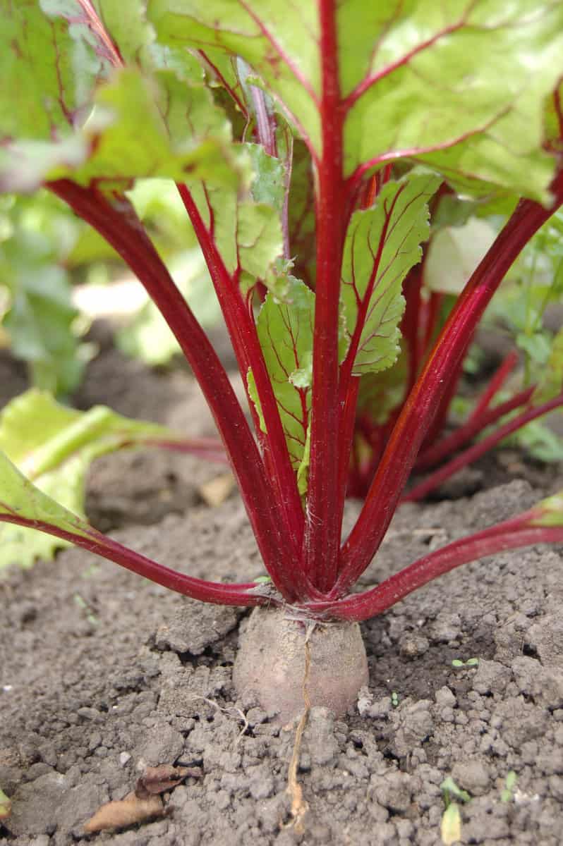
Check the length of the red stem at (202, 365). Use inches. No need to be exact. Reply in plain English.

Based on the photo, the length of the red stem at (202, 365) is estimated at 8 in.

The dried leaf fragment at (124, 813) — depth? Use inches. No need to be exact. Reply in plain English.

The z-distance from the camera to the dried leaf fragment at (124, 813) is 19 in.

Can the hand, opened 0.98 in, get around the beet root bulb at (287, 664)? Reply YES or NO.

NO

